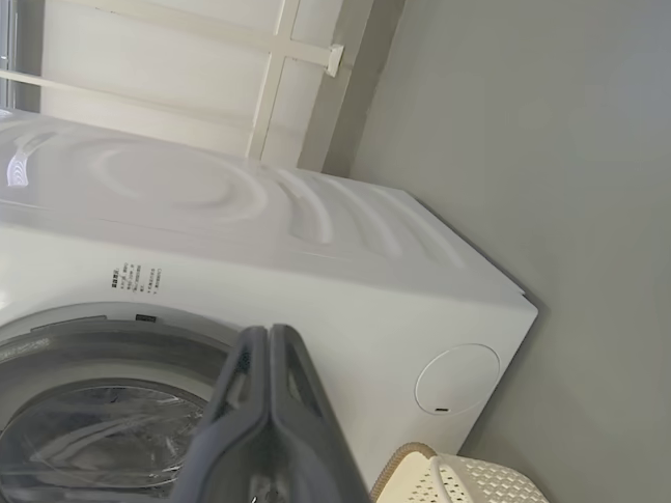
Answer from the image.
* **est. distance the machine at x=213, y=229 to pixel x=457, y=392:** 35.3 centimeters
* **est. distance pixel x=624, y=318 to pixel x=550, y=415:** 14.0 centimeters
* **est. distance pixel x=550, y=232 to pixel x=618, y=453:** 24.9 centimeters
* **est. distance pixel x=318, y=0 to pixel x=585, y=65:** 75.2 centimeters
* **pixel x=550, y=232 depth value:** 64.8 centimeters
* **camera-to-pixel x=457, y=392 distance:** 63.6 centimeters
